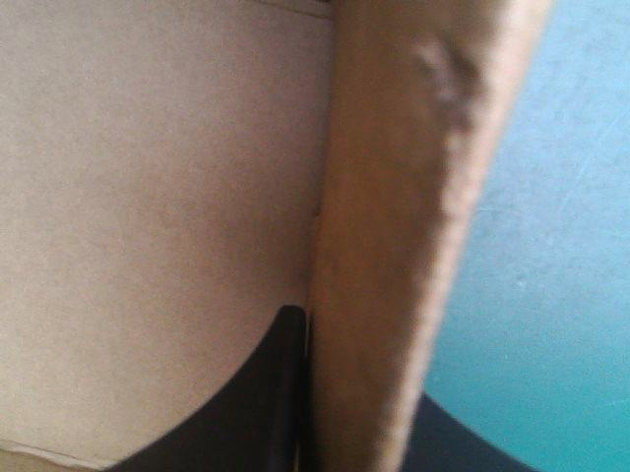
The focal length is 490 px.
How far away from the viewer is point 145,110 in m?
0.137

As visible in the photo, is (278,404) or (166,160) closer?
(278,404)

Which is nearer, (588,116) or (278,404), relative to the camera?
(278,404)

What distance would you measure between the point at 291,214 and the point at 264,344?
0.177 ft

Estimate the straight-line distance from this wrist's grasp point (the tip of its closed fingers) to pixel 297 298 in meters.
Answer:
0.031

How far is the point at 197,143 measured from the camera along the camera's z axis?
0.139m

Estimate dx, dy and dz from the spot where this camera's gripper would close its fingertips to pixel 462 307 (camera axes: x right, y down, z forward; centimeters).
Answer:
(4.6, -0.2, 3.5)

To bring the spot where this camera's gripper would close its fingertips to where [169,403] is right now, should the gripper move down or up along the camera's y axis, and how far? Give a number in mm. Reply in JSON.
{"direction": "down", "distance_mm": 32}

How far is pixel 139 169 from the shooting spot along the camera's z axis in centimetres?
14.2

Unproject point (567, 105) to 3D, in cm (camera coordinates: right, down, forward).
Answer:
(7.2, -3.1, 13.9)

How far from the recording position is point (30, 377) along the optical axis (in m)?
0.164

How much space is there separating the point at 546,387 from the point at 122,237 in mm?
147

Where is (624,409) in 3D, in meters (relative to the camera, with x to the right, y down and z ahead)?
(0.106, 0.067, 0.166)

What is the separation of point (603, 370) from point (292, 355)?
126 millimetres

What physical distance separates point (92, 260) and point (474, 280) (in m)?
0.120

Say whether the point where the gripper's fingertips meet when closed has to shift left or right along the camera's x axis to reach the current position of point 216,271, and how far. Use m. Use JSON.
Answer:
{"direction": "left", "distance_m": 0.032}

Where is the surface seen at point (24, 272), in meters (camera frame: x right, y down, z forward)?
(-0.090, 0.019, 0.153)

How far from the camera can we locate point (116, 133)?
13.9cm

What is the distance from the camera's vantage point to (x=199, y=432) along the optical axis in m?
0.067

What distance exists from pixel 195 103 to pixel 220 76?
11 millimetres

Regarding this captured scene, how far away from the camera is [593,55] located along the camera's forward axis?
0.444 feet

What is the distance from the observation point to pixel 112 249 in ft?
0.491

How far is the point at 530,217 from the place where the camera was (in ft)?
0.487

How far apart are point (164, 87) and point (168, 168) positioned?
0.075ft

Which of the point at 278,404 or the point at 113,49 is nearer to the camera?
the point at 278,404
